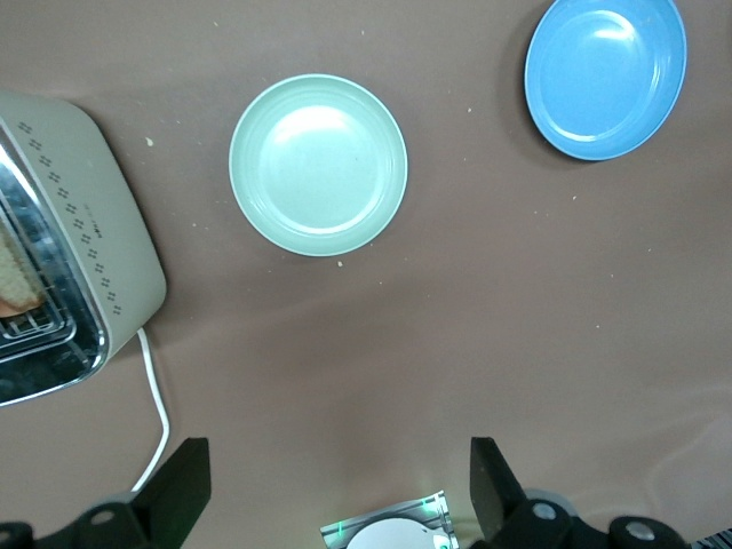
Tell me the sideways distance I'd have to cover to line up with the bread slice. [inches] Reply in plain English. The left-right offset of the bread slice with respect to the end effector is 9.9 inches to the left.
How much space is there between your fingertips and the toaster, in inches? Reply in plain English. The Euclidean distance from the gripper fingertips to the toaster is 12.7 inches.
Up or down, going by the wrist camera, to point the end effector at the pale green plate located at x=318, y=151? Reply in plain English. To aim directly at the pale green plate, the end effector must shift, in its own camera frame, up.
